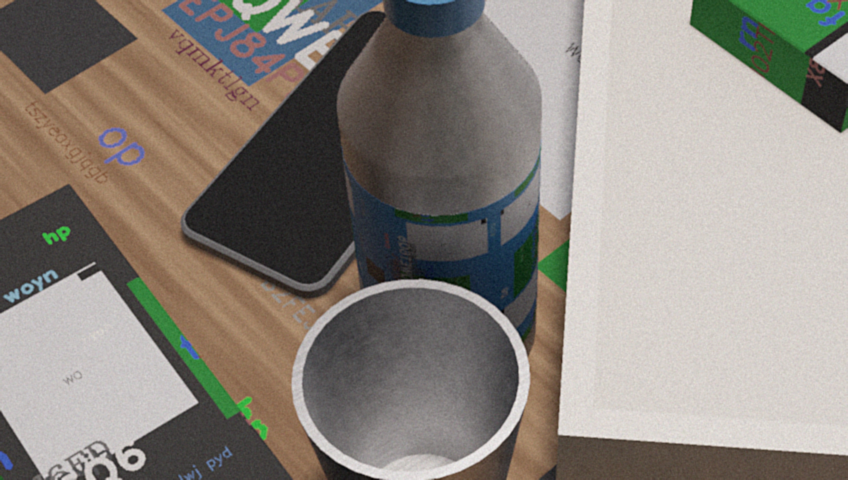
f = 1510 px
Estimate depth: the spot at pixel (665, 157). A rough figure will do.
Approximately 24 in.

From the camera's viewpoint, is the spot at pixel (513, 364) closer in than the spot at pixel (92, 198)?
Yes.

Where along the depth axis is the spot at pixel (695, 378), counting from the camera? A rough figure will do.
Approximately 22 in.

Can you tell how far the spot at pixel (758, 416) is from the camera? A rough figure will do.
Approximately 21 in.

